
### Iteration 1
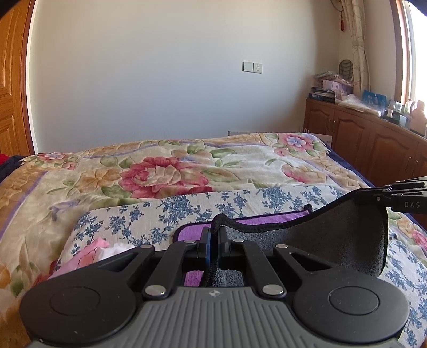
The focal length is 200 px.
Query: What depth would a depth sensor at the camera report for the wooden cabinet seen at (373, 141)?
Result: Maybe 973 millimeters.

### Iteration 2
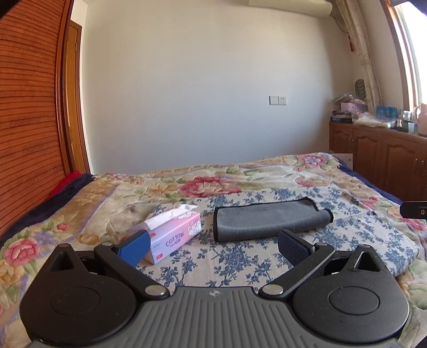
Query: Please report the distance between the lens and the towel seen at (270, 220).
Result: I'd estimate 483 millimeters.
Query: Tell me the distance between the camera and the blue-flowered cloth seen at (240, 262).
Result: About 357 millimeters.
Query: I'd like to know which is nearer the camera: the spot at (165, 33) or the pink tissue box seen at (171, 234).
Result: The pink tissue box seen at (171, 234) is closer to the camera.
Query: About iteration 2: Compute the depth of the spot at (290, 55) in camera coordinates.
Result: Approximately 1525 millimeters.
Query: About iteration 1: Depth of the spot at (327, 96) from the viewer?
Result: The spot at (327, 96) sits about 1376 millimeters away.
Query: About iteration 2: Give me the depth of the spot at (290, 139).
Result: Close to 1797 millimeters.
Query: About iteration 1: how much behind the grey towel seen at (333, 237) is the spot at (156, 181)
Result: About 353 millimeters.
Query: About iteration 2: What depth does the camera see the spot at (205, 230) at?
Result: About 487 millimeters.
